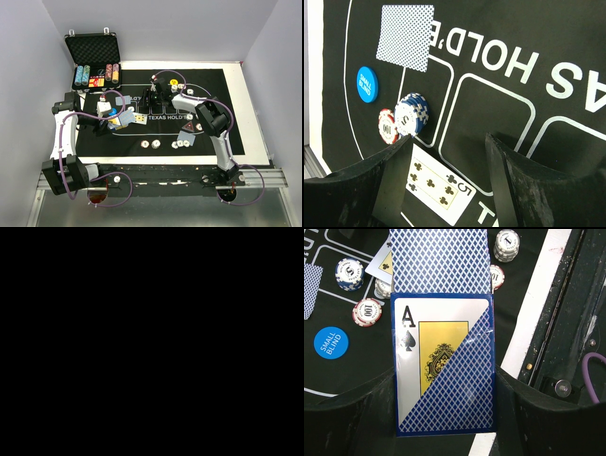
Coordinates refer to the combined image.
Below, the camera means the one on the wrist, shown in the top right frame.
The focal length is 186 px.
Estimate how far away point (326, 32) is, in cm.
33.0
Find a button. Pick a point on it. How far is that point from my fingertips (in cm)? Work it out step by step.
Where the fingertips would meet: at (448, 139), depth ≈ 14.9 cm
Button: at (367, 84), depth ≈ 25.7 cm
Ahead = object depth - fingertip depth = 25.7 - 14.9 = 10.8 cm
Right of the fingertips ≈ -11.9 cm
Down from the fingertips ≈ -6.1 cm
Total distance = sqrt(ahead^2 + right^2 + down^2) = sqrt(10.8^2 + (-11.9)^2 + (-6.1)^2) = 17.2 cm
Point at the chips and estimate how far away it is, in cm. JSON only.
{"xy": [411, 113], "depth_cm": 18.3}
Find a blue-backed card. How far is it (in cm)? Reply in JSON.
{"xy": [405, 37], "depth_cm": 20.2}
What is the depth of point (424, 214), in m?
0.229
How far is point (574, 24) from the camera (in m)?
0.110
